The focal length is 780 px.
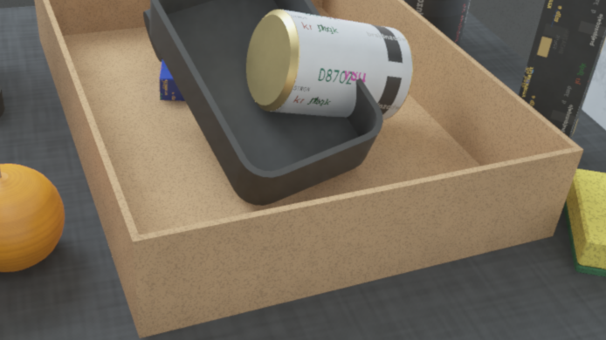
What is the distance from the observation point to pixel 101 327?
1.493 feet

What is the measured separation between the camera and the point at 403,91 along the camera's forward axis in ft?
1.94

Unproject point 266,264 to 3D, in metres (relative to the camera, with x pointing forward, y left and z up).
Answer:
(0.458, 0.021, -0.056)

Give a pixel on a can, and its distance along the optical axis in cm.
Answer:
(326, 64), 55.0 cm

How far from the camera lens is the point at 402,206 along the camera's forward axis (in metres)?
0.48

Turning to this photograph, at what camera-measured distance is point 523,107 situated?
0.56 meters

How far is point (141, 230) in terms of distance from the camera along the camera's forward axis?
524 millimetres

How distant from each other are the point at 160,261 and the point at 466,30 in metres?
0.52

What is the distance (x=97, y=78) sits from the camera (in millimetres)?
684

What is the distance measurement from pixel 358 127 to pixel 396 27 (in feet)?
0.51

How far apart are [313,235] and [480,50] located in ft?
1.35

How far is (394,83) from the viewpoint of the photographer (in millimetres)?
585

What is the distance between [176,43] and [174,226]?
0.430 ft

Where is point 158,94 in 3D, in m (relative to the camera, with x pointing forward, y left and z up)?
(0.670, 0.125, 0.065)

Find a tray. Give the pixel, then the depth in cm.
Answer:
[219, 53], 60.7 cm

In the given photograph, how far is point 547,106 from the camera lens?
1.996 ft
